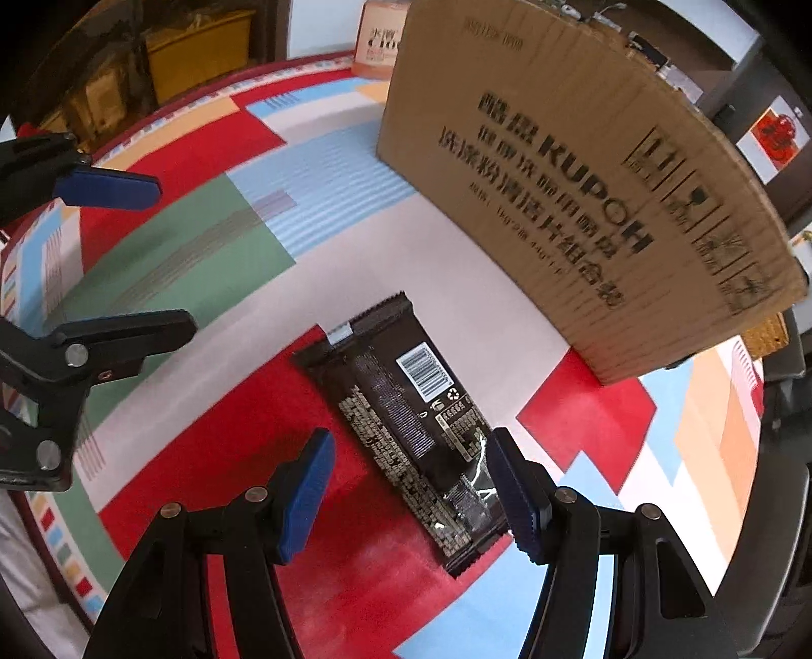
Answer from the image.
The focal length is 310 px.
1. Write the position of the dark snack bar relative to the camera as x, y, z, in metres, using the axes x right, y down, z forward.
(-0.014, 0.007, 0.137)
